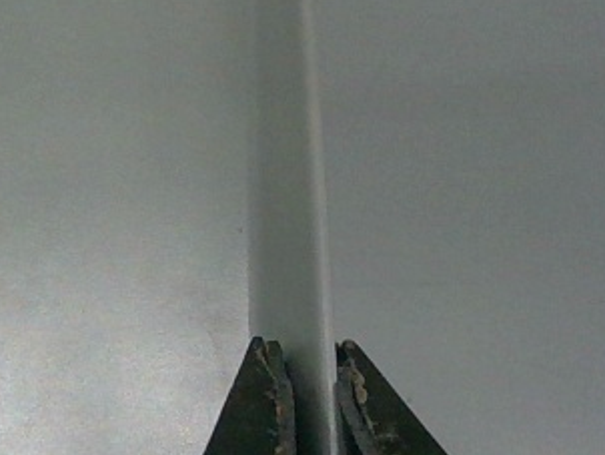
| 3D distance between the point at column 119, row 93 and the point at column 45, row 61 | 0.6 inches |
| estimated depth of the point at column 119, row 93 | 4.9 inches |
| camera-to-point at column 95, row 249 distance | 4.5 inches |
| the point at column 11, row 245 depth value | 4.5 inches |
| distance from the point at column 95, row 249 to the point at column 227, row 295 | 0.8 inches |
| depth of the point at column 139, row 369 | 4.2 inches |
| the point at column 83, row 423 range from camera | 4.1 inches |
